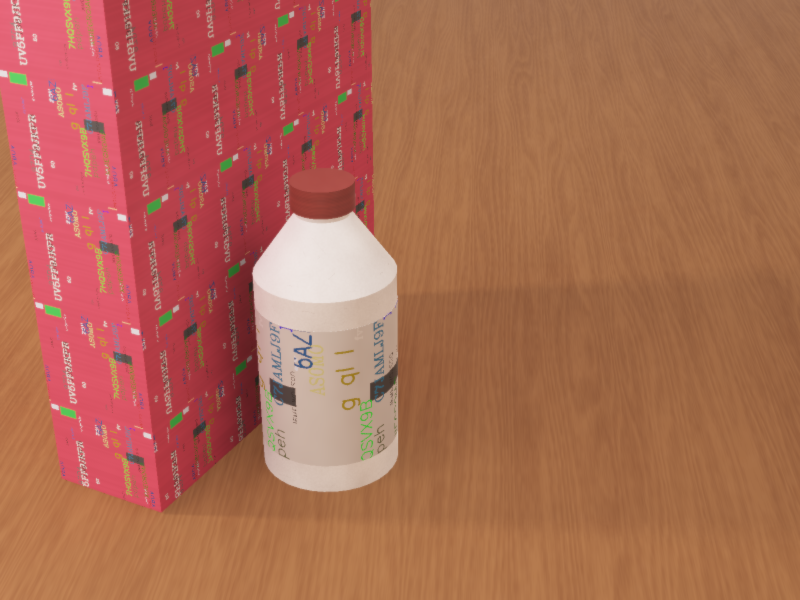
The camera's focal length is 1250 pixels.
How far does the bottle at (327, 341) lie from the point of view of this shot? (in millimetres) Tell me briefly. It's 565 mm away.
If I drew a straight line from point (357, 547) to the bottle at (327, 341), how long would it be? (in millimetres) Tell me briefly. Roughly 95 mm in a straight line.
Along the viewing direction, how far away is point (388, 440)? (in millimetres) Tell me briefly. Around 610 mm.
